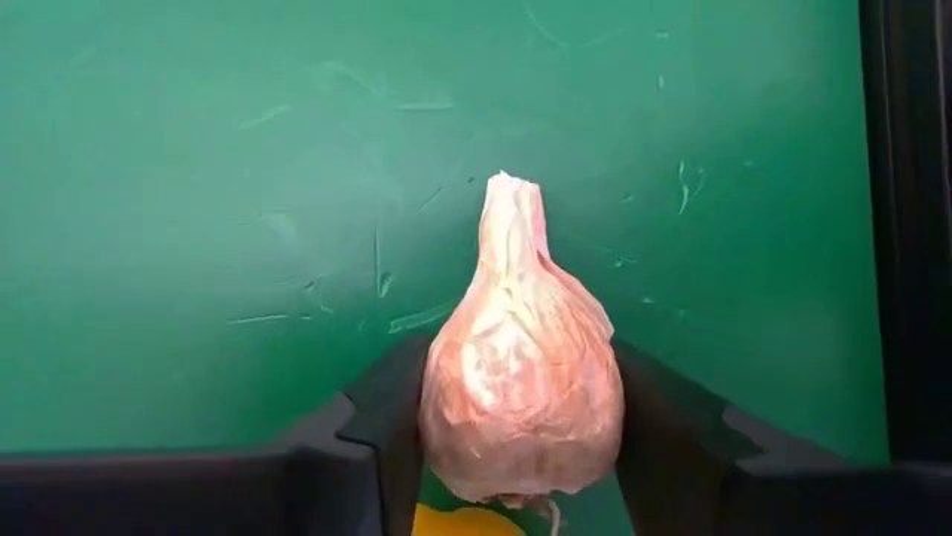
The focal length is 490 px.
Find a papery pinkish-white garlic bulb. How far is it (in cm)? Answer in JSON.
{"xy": [518, 372], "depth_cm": 8.4}
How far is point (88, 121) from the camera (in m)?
0.117
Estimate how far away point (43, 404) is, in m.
0.118
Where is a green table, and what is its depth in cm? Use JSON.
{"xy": [180, 177], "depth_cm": 11.9}
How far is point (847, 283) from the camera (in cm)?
12.5
